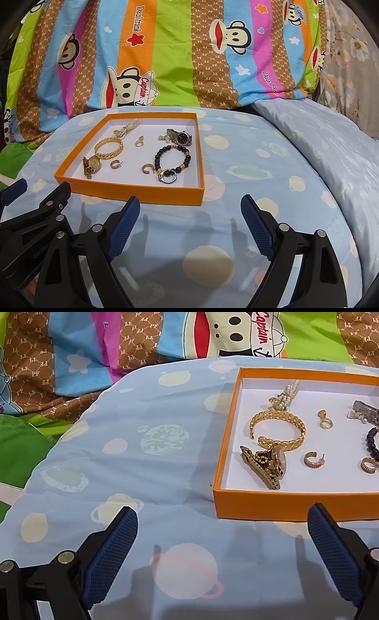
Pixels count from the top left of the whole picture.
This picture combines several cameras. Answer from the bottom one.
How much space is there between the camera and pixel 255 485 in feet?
0.60

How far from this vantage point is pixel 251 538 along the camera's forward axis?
0.505 feet

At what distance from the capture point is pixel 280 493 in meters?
0.14

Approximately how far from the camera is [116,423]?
0.29 meters

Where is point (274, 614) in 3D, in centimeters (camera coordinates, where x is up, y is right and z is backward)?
(-8.9, 4.5, -11.4)

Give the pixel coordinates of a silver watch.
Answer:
(378, 415)

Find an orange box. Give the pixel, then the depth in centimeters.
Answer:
(337,506), 13.3 centimeters

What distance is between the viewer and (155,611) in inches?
5.03

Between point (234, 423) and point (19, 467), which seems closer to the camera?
point (234, 423)

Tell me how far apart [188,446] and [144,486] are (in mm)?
61

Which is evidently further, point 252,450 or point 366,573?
point 252,450

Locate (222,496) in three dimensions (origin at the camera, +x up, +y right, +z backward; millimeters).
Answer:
(-20, 21, -150)

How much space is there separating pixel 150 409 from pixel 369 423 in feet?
0.88

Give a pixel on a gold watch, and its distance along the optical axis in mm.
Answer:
(265, 462), 183 mm

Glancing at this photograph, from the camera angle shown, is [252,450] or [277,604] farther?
[252,450]

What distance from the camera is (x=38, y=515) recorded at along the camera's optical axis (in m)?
0.20

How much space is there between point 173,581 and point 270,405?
0.22 m

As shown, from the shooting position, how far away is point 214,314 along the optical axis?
1.298ft

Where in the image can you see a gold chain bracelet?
(279, 430)

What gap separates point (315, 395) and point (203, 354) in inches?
10.28

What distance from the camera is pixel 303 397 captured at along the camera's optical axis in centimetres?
26.6
